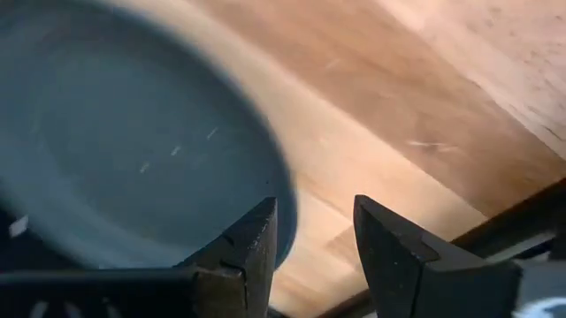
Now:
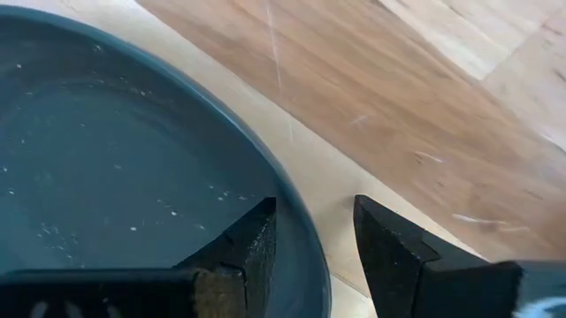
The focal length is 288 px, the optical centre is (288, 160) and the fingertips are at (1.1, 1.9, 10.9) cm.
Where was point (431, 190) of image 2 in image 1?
[387, 121]
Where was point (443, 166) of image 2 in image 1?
[395, 100]
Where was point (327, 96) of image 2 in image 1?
[304, 46]
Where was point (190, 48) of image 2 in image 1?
[198, 10]
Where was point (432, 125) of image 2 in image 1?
[383, 68]
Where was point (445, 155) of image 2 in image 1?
[395, 90]
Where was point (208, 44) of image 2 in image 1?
[212, 8]
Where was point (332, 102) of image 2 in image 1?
[309, 51]
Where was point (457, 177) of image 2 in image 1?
[406, 108]
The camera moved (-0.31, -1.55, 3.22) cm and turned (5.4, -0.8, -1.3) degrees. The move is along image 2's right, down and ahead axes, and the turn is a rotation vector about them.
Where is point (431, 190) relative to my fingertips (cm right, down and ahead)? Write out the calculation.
Match in image 1: (387, 121)
Lens distortion: small
Corrected for the turn = (387, 121) rotated by (-5.4, 0.8, 1.3) degrees = (391, 151)
Shift in x = 391 - 431 = -40 px
Pixels from centre = 391 - 288 = 103 px
Depth = (focal length * move right - pixels from centre * move ahead) / shift = (288 * (-0.31) - 103 * 3.22) / (-40) = (-89.28 - 331.66) / (-40) = -420.94 / (-40) = 10.5 cm
Right of the camera = (x - centre x) * depth / focal length = (431 - 288) * 10.5 / 288 = 5.2 cm
Down from the camera = (y - centre y) * depth / focal length = (190 - 160) * 10.5 / 288 = 1.1 cm
Offset = (right, down, depth) - fingertips = (5.2, 1.1, 10.5) - (1.1, 1.9, 10.9) = (4.1, -0.8, -0.4) cm
Between the fingers? maybe
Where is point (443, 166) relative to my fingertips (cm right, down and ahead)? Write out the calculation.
Match in image 1: (395, 100)
Lens distortion: small
Corrected for the turn = (395, 100) rotated by (-5.4, 0.8, 1.3) degrees = (399, 130)
Shift in x = 399 - 443 = -44 px
Pixels from centre = 399 - 288 = 111 px
Depth = (focal length * move right - pixels from centre * move ahead) / shift = (288 * (-0.31) - 111 * 3.22) / (-44) = (-89.28 - 357.42) / (-44) = -446.7 / (-44) = 10.2 cm
Right of the camera = (x - centre x) * depth / focal length = (443 - 288) * 10.2 / 288 = 5.5 cm
Down from the camera = (y - centre y) * depth / focal length = (166 - 160) * 10.2 / 288 = 0.2 cm
Offset = (right, down, depth) - fingertips = (5.5, 0.2, 10.2) - (1.1, 1.9, 10.9) = (4.4, -1.7, -0.7) cm
Between the fingers? no
